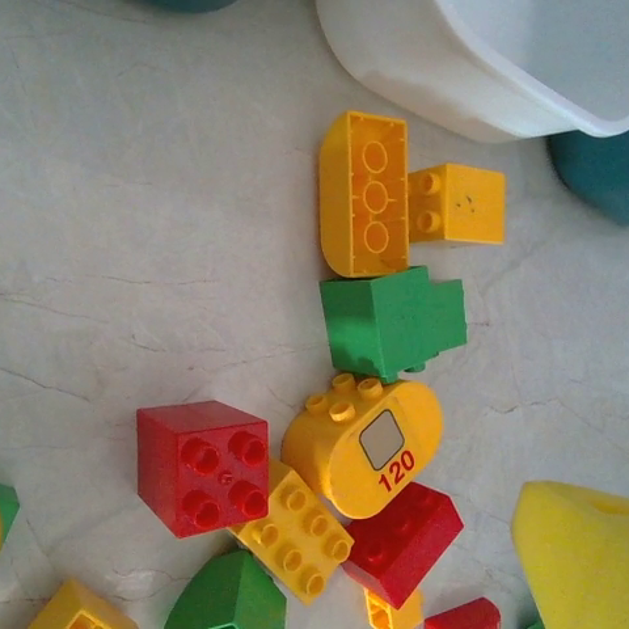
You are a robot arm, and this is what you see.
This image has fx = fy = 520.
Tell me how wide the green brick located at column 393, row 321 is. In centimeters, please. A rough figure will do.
4
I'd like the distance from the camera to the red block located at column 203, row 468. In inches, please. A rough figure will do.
6
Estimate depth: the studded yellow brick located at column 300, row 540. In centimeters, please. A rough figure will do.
19
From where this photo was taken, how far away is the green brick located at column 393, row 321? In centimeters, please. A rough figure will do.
20
